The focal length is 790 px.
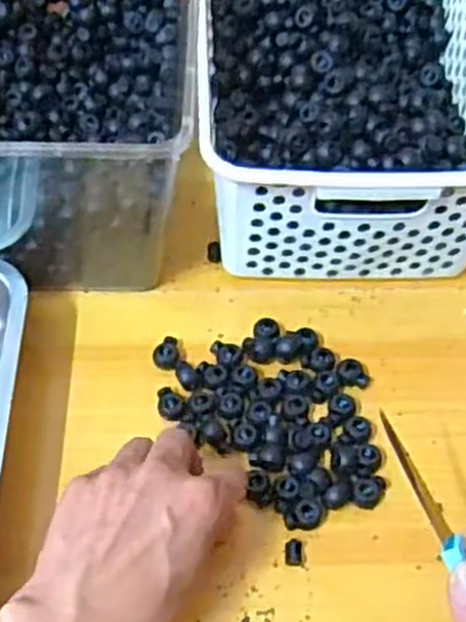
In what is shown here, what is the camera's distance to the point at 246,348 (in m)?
0.52

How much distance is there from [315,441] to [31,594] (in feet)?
0.65

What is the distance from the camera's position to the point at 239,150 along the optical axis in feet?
1.81

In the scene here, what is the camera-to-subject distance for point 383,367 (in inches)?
20.88

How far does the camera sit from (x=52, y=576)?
1.136 feet

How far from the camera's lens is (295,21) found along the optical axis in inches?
23.82

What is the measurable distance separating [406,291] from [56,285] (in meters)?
0.24

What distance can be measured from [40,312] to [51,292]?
0.053 feet

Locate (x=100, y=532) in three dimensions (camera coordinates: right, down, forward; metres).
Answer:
(-0.062, 0.103, 0.359)

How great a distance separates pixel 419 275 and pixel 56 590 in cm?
33.6

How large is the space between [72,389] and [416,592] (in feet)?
0.80

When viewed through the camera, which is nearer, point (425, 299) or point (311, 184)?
point (311, 184)

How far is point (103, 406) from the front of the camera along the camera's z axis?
495 mm

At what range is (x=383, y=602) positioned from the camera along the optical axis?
0.43m

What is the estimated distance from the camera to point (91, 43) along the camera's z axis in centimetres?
65.1

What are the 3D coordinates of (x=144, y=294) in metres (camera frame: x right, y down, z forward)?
(-0.061, -0.011, 0.551)

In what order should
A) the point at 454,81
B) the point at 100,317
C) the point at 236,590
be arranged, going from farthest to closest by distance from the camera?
the point at 454,81, the point at 100,317, the point at 236,590

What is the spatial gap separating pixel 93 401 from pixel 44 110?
248 mm

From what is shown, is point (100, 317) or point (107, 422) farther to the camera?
point (100, 317)

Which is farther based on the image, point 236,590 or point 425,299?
point 425,299

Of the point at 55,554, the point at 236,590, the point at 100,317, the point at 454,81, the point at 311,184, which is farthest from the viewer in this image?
the point at 454,81

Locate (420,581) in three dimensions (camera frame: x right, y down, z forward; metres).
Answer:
(0.106, 0.153, 0.435)

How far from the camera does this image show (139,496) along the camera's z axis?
369 millimetres
